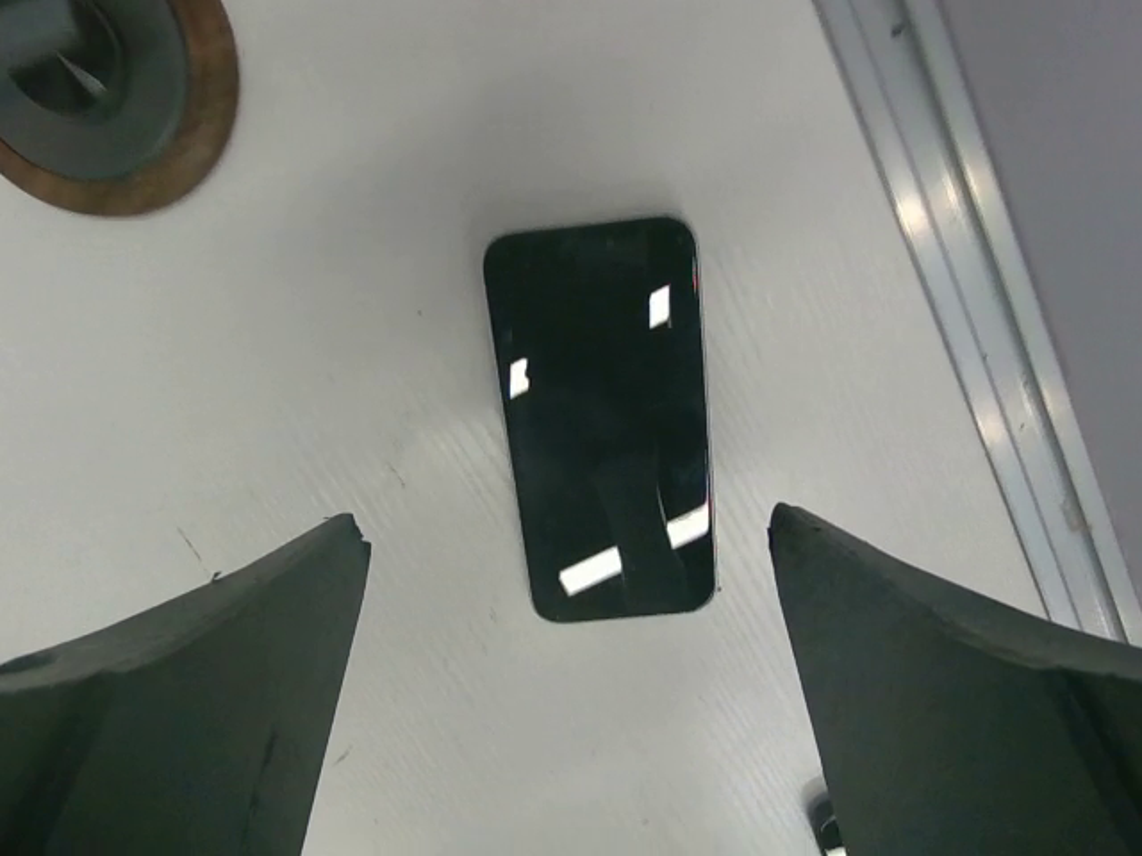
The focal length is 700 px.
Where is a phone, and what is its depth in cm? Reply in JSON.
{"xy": [593, 304], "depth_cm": 23.5}
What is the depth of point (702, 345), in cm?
23.8
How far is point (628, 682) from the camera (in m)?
0.281
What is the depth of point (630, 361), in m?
0.240
